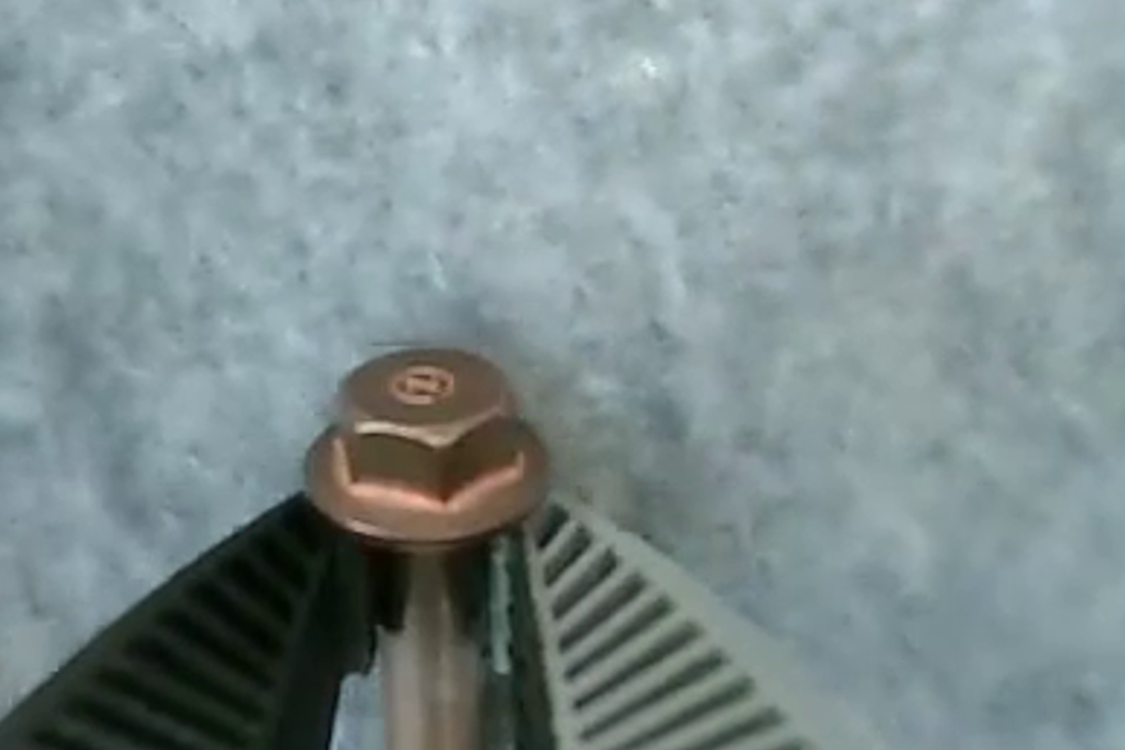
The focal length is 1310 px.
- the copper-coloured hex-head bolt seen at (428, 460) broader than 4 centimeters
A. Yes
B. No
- B
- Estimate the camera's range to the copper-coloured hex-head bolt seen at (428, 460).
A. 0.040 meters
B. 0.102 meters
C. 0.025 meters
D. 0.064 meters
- B
